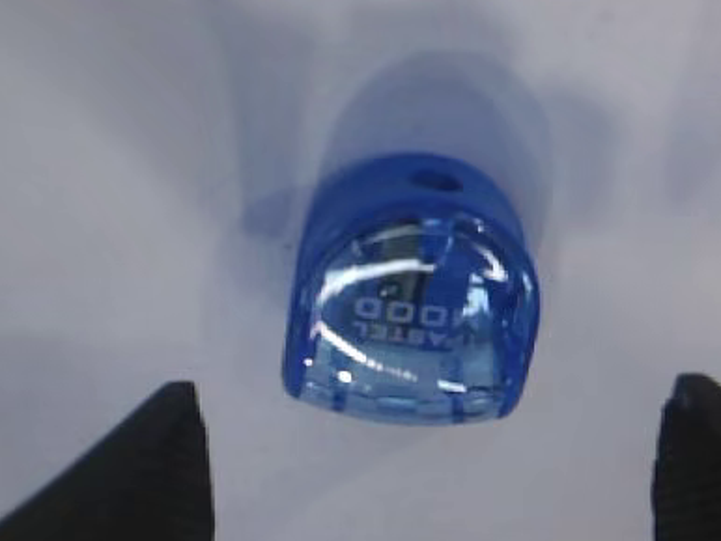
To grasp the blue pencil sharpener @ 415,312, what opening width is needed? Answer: I'd put it at 3.6 cm.
